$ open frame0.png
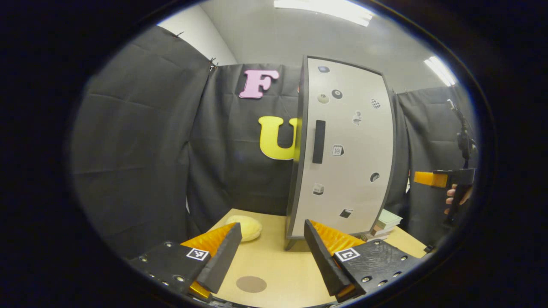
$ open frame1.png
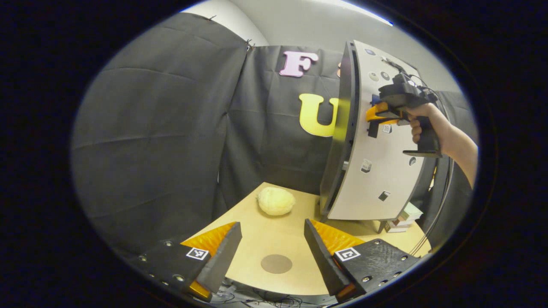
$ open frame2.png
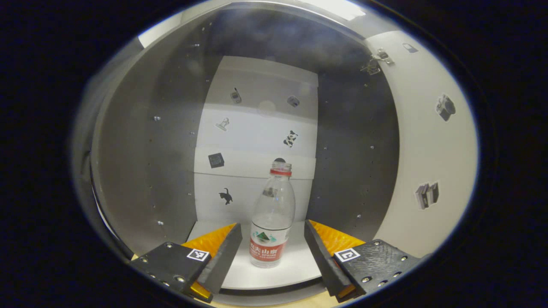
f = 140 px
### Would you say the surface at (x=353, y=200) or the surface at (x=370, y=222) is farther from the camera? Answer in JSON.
{"estimate": "surface at (x=353, y=200)"}

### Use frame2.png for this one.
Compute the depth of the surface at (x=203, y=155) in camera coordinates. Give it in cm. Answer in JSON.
{"estimate_cm": 34.5}

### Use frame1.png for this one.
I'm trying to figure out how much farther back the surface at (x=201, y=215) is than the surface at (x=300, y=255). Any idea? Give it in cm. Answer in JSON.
{"estimate_cm": 61.1}

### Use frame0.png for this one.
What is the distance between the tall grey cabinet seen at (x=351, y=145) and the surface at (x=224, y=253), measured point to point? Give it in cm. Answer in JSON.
{"estimate_cm": 45.3}

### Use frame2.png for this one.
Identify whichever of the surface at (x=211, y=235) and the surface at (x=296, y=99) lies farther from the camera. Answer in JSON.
{"estimate": "surface at (x=296, y=99)"}

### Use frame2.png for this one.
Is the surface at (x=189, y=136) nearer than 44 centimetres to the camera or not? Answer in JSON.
{"estimate": true}

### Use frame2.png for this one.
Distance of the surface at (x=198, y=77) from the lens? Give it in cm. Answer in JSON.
{"estimate_cm": 22.5}

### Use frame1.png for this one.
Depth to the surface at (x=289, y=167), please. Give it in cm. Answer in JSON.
{"estimate_cm": 100.5}

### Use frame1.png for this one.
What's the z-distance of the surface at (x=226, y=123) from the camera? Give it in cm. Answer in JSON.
{"estimate_cm": 103.3}

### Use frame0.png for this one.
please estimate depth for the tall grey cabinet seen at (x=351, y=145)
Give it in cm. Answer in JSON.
{"estimate_cm": 39.7}

